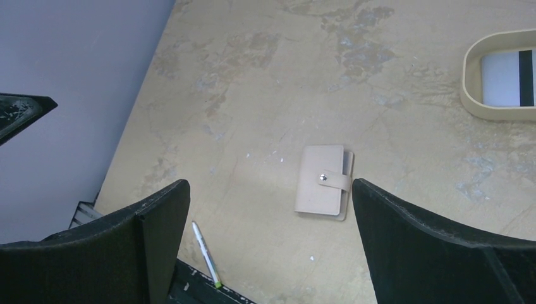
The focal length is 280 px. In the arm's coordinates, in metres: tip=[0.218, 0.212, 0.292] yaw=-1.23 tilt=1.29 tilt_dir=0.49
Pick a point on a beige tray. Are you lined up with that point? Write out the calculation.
Beige tray: at (509, 41)
Where the gripper would land if lowered straight down: (365, 230)
Gap right in the image ≈ 0.206 m
Gap up in the image ≈ 0.217 m
Image right, in the arm's axes = (cos(yaw), sin(yaw)) = (cos(-1.23), sin(-1.23)) = (0.334, -0.942)
Image up, in the arm's axes = (-sin(yaw), cos(yaw)) = (0.942, 0.334)
Move = gap right × image right + gap up × image up = 0.206 × (0.334, -0.942) + 0.217 × (0.942, 0.334) = (0.273, -0.122) m
Goal = tip + move = (0.218, 0.212) + (0.273, -0.122) = (0.491, 0.090) m
Distance to move = √(0.273² + (-0.122)²) = 0.299 m
Lined up (within 0.02 m)? 0.299 ≥ 0.02, so no
